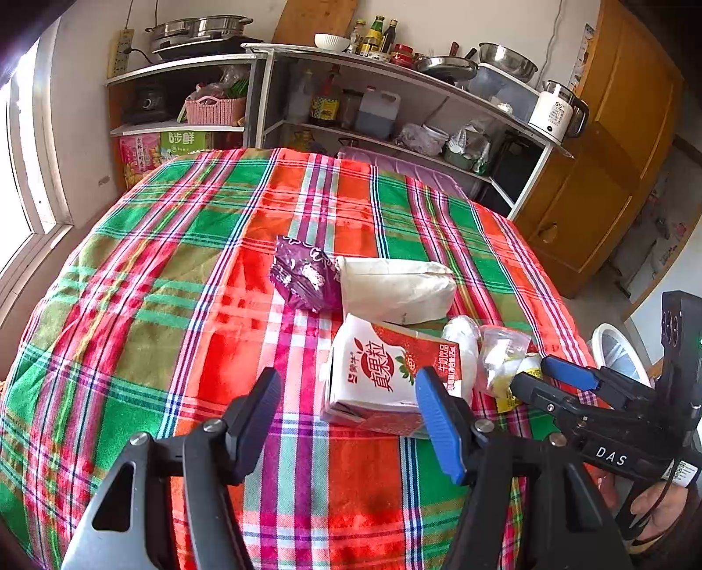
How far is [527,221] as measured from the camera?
40.35 inches

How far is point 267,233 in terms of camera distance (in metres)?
0.226

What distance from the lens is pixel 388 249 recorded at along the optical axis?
25.4 cm

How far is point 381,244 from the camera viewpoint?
258 mm

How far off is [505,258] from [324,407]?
302mm

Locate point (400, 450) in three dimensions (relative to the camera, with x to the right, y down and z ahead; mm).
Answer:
(31, 85, 136)

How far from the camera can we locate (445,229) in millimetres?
312

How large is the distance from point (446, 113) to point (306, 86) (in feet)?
2.128

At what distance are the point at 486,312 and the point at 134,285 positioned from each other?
296 millimetres

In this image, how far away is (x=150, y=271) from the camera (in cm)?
16.8

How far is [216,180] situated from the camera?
10.71 inches

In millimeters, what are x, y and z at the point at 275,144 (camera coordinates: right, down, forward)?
(-307, -673, 984)

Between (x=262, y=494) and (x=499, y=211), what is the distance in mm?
1258

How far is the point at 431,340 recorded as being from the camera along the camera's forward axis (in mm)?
147

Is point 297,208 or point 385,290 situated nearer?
point 385,290

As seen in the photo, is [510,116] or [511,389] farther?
[510,116]

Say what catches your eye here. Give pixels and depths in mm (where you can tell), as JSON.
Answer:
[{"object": "kettle", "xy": [557, 112]}, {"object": "wooden door", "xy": [614, 154]}, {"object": "white paper bag", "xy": [395, 287], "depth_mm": 172}, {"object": "purple wrapper", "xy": [305, 276], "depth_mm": 149}, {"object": "plaid tablecloth", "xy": [154, 285], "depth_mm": 161}, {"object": "clear plastic cup", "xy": [500, 355]}]

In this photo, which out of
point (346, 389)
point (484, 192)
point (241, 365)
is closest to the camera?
point (346, 389)
